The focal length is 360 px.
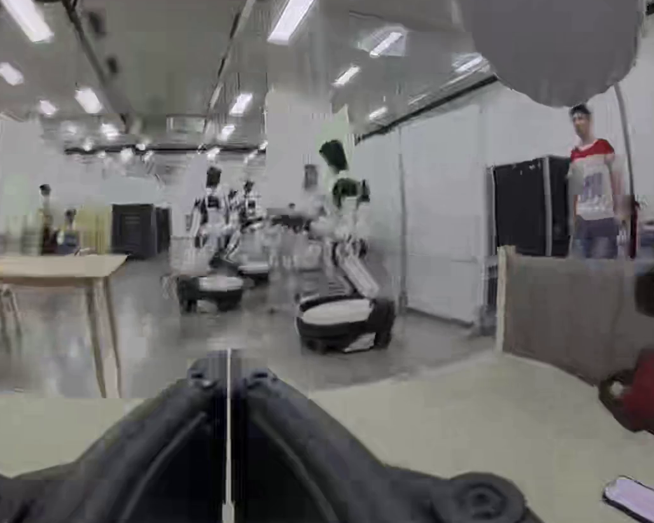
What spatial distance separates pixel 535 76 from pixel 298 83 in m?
5.409

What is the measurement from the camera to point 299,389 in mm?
2080

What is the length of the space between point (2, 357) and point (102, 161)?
20.698ft

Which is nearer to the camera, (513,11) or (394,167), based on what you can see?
(513,11)

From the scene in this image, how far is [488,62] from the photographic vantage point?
4.316ft

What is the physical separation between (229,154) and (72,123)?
3837 millimetres

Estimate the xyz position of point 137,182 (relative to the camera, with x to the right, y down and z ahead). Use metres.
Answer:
(-4.163, -1.702, 7.102)

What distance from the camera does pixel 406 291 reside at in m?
3.619

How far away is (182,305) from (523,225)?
13.136 feet

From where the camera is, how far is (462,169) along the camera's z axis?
2864 millimetres

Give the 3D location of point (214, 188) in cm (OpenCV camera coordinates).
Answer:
(-118.0, -76.2, 362.4)

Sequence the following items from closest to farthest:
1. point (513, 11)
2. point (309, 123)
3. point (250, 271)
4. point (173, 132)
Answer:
point (513, 11) → point (250, 271) → point (309, 123) → point (173, 132)

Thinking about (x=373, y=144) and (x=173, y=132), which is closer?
(x=373, y=144)

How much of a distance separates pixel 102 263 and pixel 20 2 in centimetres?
336.5

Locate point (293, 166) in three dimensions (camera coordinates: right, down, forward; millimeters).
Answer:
(-538, -1600, 5969)

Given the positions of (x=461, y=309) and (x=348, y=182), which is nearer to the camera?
(x=348, y=182)

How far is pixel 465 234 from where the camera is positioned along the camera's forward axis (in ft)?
9.568

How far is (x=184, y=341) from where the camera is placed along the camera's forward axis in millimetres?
2822

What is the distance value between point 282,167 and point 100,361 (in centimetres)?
494.7

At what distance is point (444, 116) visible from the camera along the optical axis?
9.592ft

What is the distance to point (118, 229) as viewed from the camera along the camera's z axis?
22.515 ft

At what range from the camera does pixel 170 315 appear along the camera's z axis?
141.61 inches

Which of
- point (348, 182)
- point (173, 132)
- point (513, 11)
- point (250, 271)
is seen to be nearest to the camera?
point (513, 11)
